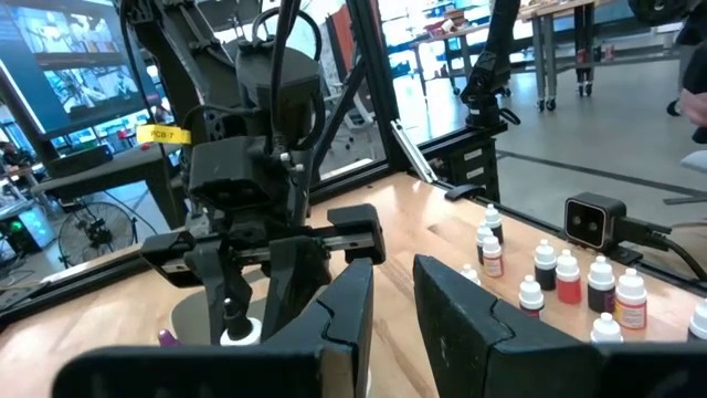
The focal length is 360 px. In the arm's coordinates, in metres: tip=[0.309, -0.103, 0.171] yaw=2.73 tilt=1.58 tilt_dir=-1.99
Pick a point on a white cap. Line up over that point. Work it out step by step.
White cap: pixel (531, 297)
Where the gripper would land: below the picture
Error right in the picture ≈ 0.095 m
Error up in the picture ≈ 0.143 m
Picture right, in the arm's axes = (cos(yaw), sin(yaw)) = (cos(2.73), sin(2.73)) = (-0.916, 0.400)
Picture up, in the arm's axes = (-sin(yaw), cos(yaw)) = (-0.400, -0.916)
Move = error right · picture right + error up · picture up = 0.095 · (-0.916, 0.400) + 0.143 · (-0.400, -0.916) = (-0.144, -0.093) m
Goal = tip + move = (0.309, -0.103) + (-0.144, -0.093) = (0.165, -0.196) m
Length of the move = √((-0.144)² + (-0.093)²) = 0.171 m
Lined up before the move (within 0.02 m)? 0.171 ≥ 0.02, so no
